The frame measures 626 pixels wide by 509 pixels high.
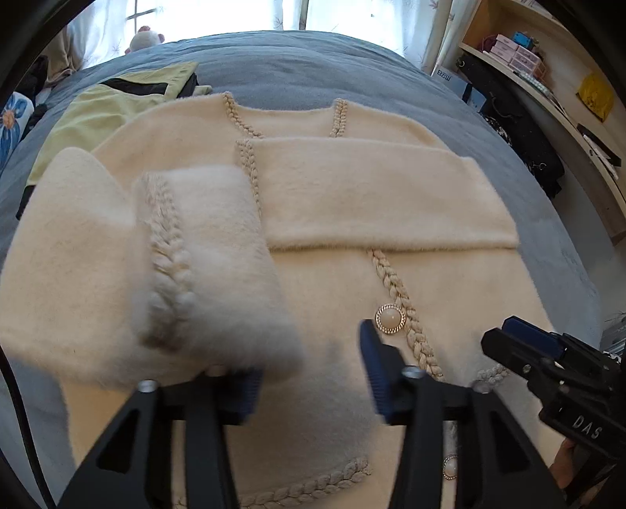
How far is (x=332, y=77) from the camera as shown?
0.400 m

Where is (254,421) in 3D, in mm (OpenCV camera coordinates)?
(-34, 94, 120)

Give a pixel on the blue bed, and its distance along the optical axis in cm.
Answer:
(313, 71), 39.6 cm

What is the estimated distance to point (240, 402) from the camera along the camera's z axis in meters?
0.067

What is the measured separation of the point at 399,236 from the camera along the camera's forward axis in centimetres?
20.7

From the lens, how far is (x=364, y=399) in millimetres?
136

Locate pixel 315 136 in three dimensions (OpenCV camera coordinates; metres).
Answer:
(0.004, -0.159, 0.269)

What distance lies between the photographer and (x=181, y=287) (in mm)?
71

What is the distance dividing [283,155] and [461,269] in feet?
0.713

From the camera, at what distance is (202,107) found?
22.7 cm

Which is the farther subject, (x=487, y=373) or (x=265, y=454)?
(x=487, y=373)

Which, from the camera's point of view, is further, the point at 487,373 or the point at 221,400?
the point at 487,373

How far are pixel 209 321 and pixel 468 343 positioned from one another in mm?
200

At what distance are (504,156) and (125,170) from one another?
78.0 cm

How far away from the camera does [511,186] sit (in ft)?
1.215

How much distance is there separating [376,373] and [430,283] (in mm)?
141

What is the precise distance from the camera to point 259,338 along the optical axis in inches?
3.21

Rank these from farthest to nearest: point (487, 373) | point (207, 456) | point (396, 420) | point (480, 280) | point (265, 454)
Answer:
point (480, 280), point (487, 373), point (265, 454), point (396, 420), point (207, 456)
